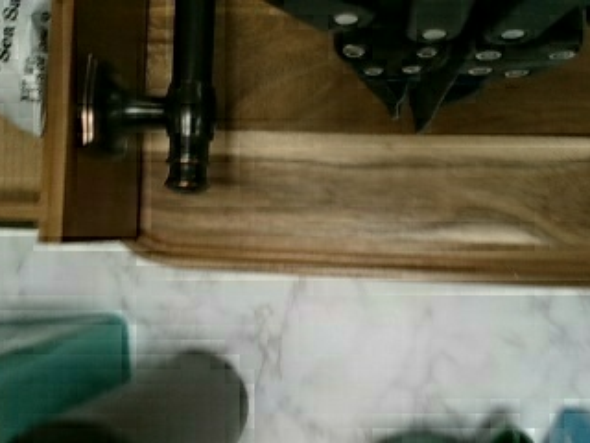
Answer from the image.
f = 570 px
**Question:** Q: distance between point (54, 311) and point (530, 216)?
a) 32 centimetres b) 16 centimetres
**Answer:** a

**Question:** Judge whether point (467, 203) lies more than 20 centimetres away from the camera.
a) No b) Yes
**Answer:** b

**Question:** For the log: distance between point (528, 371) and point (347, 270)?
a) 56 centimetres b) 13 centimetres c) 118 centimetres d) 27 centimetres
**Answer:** b

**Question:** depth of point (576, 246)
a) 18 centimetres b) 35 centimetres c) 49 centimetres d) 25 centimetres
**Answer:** b

